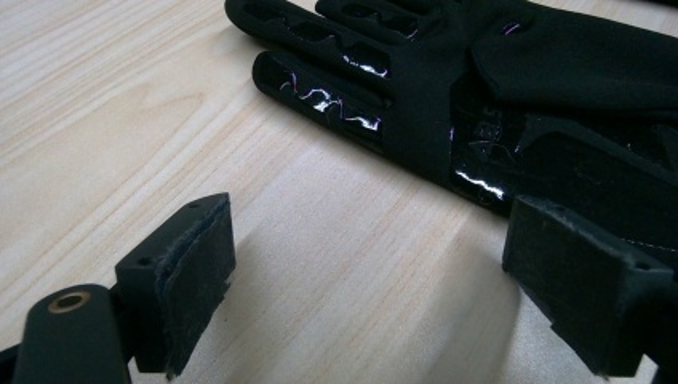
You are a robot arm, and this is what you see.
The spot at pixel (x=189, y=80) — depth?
14.0cm.
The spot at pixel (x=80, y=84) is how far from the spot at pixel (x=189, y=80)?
4.4cm.
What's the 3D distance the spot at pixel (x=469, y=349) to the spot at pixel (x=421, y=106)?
7.4cm.
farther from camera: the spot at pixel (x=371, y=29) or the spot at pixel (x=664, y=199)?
The spot at pixel (x=371, y=29).
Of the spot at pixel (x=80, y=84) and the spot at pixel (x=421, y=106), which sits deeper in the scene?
The spot at pixel (x=80, y=84).
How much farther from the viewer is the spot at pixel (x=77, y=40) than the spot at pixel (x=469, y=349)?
5.5cm.
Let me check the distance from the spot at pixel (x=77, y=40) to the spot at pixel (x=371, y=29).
12.8cm.
